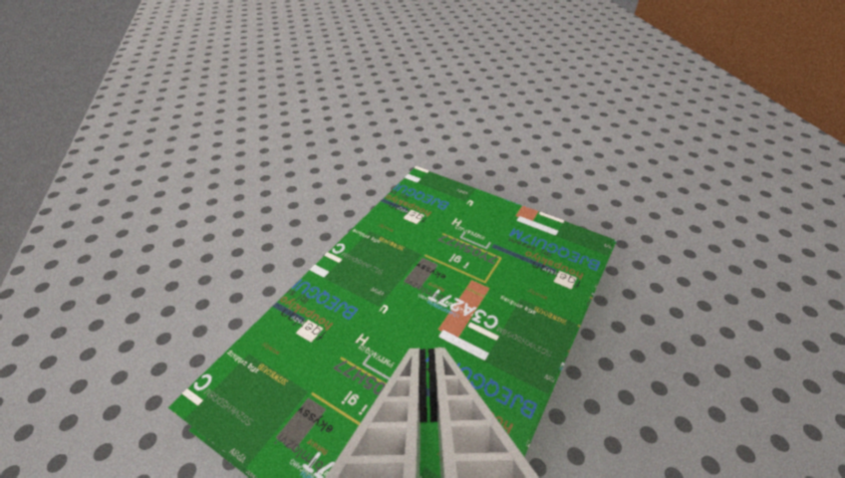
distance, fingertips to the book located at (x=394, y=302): 6.7 cm
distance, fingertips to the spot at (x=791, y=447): 15.7 cm
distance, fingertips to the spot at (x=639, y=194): 21.3 cm
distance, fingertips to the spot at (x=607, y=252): 12.7 cm
